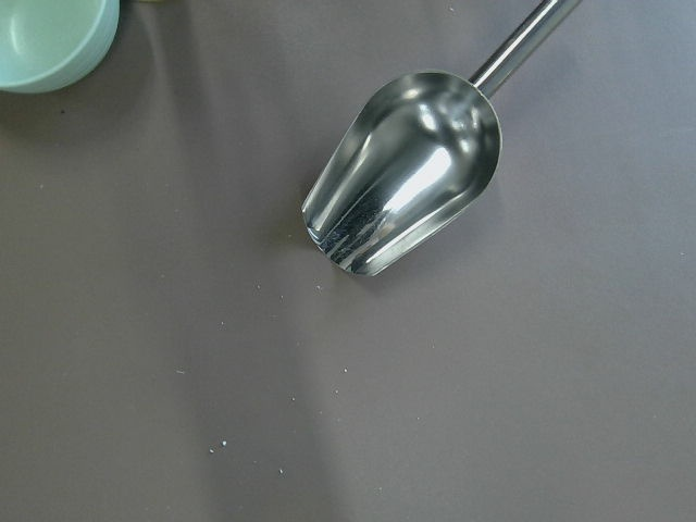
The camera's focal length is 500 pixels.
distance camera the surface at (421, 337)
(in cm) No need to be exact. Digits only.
36

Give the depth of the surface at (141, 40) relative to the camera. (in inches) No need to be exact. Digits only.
15

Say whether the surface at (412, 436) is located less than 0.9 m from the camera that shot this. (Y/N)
Y.

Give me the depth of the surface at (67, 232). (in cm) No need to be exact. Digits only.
38

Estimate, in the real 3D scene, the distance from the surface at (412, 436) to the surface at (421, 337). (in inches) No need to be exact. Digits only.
3

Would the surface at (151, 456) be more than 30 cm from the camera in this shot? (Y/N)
Y.

